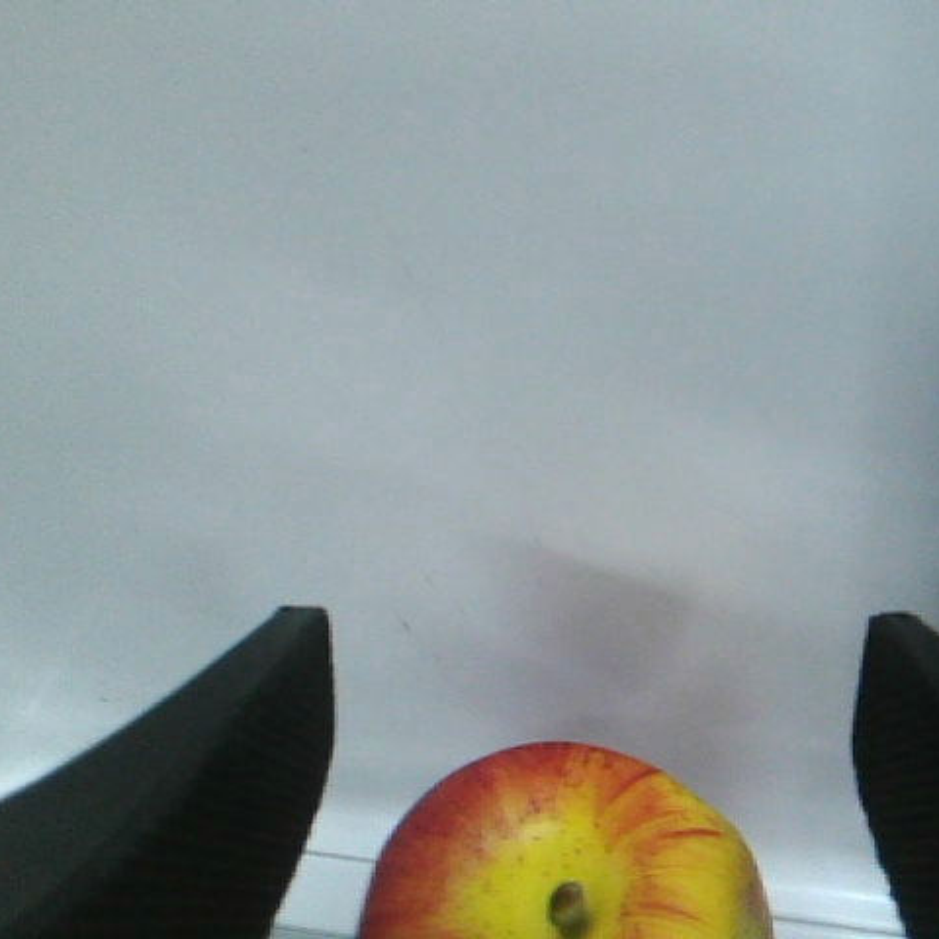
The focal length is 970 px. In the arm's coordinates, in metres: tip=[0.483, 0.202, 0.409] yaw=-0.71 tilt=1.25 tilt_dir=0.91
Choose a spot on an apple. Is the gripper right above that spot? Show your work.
Apple: at (564, 861)
Spot straight below the gripper: (647, 911)
Error right in the picture ≈ -0.013 m
Error up in the picture ≈ 0.010 m
Picture right, in the arm's axes = (cos(yaw), sin(yaw)) = (cos(-0.71), sin(-0.71)) = (0.758, -0.652)
Picture up, in the arm's axes = (-sin(yaw), cos(yaw)) = (0.652, 0.758)
Move = error right × picture right + error up × picture up = -0.013 × (0.758, -0.652) + 0.010 × (0.652, 0.758) = (-0.003, 0.016) m
New position = tip + move = (0.483, 0.202) + (-0.003, 0.016) = (0.480, 0.218) m
Length of the move = √((-0.003)² + 0.016²) = 0.016 m
Lined up (within 0.02 m)? 0.016 < 0.02, so yes
